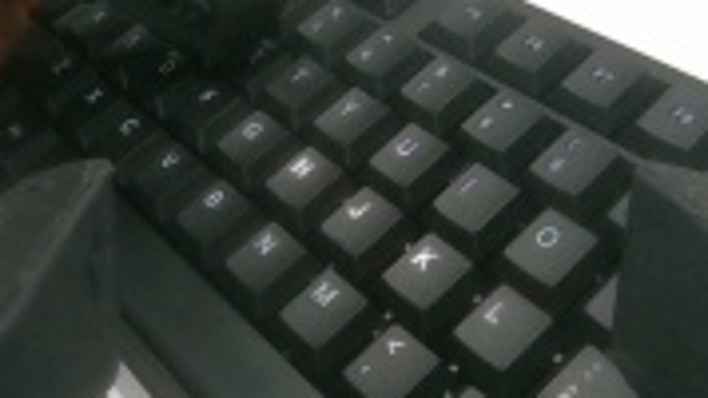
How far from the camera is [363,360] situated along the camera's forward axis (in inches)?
6.38

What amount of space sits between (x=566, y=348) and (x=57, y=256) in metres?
0.106

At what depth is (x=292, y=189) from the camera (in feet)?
0.625

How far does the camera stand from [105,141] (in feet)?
0.701

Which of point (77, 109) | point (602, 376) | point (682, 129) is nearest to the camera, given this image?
point (602, 376)

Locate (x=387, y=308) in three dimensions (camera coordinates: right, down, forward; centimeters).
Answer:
(0.6, 2.1, 17.3)

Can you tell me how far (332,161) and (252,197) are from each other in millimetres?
20

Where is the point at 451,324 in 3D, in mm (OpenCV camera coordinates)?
(18, 24, 167)

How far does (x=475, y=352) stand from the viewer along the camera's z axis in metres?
0.158

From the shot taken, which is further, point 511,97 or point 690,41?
point 690,41

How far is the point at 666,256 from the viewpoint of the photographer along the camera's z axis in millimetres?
92

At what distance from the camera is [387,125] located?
7.80 inches

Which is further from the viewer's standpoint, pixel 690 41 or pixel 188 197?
pixel 690 41

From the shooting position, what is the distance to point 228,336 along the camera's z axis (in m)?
0.173

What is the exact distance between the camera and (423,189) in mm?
185

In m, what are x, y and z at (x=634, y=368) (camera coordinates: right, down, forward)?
(0.031, 0.019, 0.100)

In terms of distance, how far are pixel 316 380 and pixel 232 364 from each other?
17 millimetres

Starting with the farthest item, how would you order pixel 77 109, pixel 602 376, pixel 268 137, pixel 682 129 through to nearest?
pixel 77 109 > pixel 268 137 > pixel 682 129 > pixel 602 376

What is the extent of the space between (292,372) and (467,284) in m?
0.037

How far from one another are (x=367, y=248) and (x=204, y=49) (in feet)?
0.246

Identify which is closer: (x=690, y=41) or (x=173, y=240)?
(x=173, y=240)

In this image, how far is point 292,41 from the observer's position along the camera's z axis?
0.224m

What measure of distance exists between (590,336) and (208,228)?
0.082 m
